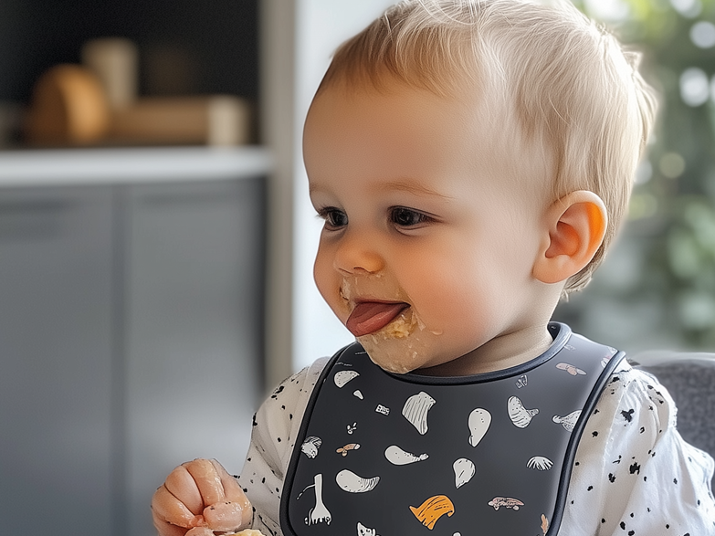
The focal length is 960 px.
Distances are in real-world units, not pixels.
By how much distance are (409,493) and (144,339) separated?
66.2 inches

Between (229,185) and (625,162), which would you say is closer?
(625,162)

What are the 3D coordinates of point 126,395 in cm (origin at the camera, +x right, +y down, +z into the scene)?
(-56, 31, 232)

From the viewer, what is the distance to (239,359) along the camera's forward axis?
2.65 m

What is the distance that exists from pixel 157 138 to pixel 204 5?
18.4 inches

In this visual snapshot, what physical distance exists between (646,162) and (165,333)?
143 cm

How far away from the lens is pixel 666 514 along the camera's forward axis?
732mm

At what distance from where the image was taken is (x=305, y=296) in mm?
2682

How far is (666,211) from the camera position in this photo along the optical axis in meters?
2.75

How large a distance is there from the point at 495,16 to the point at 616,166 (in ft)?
0.51

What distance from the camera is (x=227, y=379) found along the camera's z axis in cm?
263

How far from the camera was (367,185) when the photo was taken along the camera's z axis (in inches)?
29.0

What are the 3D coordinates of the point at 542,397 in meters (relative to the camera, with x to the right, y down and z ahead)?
(0.15, 0.11, 0.80)

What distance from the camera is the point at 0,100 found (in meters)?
2.72

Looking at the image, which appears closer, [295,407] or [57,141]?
[295,407]

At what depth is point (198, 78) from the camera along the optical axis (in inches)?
111

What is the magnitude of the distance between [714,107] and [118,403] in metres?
1.72

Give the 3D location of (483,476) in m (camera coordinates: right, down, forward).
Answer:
(0.10, 0.17, 0.77)

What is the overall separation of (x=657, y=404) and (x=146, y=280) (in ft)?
5.75

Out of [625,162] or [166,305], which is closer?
[625,162]

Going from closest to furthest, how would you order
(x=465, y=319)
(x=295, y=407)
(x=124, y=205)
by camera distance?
(x=465, y=319), (x=295, y=407), (x=124, y=205)

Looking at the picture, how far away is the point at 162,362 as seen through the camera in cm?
242

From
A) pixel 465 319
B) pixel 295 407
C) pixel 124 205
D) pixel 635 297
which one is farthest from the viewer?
pixel 635 297
